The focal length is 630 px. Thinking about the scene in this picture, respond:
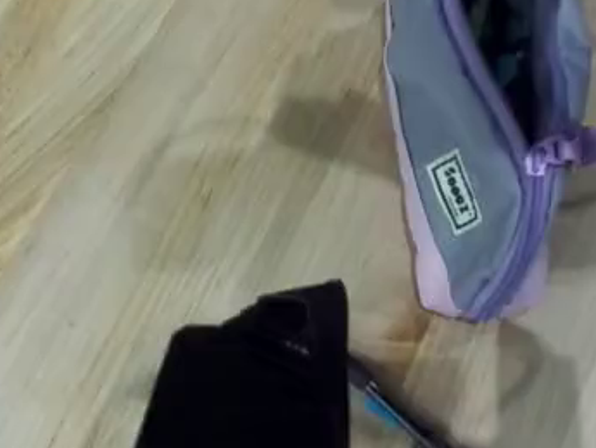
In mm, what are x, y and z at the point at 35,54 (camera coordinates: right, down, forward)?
(-160, -104, 406)

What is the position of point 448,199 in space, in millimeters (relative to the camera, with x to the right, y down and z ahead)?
(75, -12, 310)

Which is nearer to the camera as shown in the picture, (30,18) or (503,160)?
(503,160)

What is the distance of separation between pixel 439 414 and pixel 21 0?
35.9 cm

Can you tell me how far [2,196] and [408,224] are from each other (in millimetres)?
236

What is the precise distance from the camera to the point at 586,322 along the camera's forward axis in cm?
34.2

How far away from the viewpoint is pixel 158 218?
0.372 meters

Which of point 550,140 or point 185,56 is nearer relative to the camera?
point 550,140

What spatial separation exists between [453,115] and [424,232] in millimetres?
65

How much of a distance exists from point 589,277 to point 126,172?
27.6cm

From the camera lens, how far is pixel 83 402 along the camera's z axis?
1.125ft

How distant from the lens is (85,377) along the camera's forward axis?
347 mm

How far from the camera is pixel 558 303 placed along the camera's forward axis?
13.61 inches

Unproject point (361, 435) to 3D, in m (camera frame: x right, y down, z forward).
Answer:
(0.034, 0.113, 0.330)

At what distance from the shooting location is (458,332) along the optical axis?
34.4 cm

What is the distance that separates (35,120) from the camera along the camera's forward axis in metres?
0.393

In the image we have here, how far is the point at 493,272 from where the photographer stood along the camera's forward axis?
289 millimetres

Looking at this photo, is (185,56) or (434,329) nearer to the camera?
(434,329)

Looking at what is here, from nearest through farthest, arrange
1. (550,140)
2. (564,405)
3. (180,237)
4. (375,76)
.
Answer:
(550,140) → (564,405) → (180,237) → (375,76)

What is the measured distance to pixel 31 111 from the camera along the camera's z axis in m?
0.395

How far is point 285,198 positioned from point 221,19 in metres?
0.126

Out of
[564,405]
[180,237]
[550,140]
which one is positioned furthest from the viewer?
[180,237]

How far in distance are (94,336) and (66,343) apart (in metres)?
0.015
